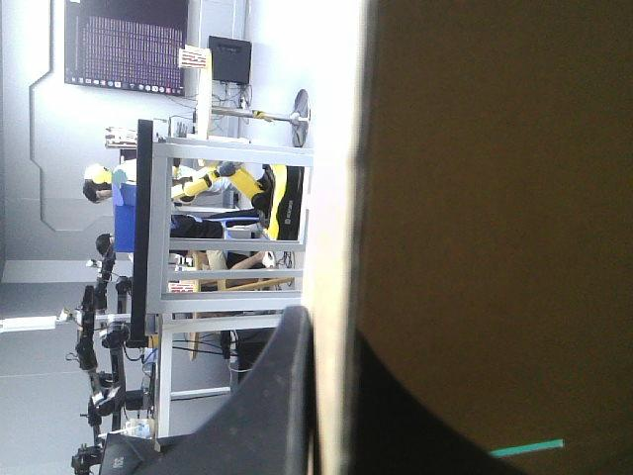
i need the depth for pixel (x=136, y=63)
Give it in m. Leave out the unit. 6.41
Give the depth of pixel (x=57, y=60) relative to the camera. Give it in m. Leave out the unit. 6.13
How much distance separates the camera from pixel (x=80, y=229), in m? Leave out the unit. 6.28
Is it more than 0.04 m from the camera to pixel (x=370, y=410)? Yes.
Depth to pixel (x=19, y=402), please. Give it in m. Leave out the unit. 3.44
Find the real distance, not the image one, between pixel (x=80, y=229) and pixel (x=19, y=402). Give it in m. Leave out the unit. 3.19
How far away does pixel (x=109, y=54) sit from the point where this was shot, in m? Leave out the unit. 6.31
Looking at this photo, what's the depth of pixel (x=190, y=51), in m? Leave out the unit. 3.66
